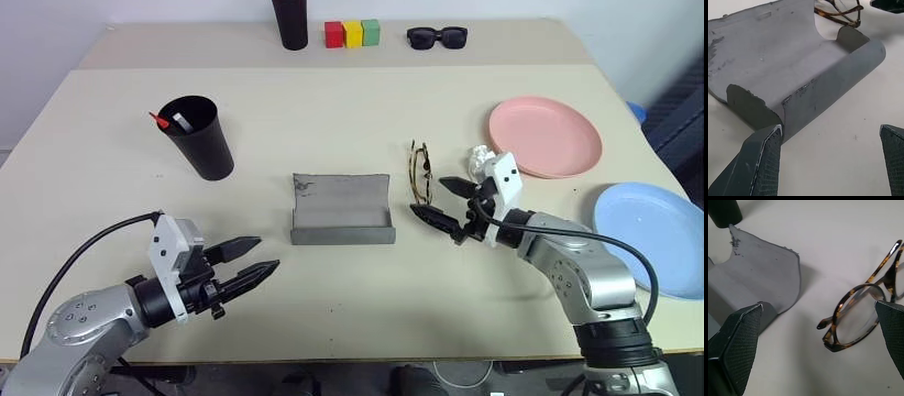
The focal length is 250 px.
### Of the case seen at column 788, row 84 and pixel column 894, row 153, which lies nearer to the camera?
pixel column 894, row 153

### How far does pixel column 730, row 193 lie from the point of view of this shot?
~6.2 cm

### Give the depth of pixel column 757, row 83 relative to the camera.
~21.7 cm

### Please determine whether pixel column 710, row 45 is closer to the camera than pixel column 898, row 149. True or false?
false

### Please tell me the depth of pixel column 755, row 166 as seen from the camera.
~6.9 cm

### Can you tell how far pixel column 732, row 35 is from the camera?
~20.5 cm

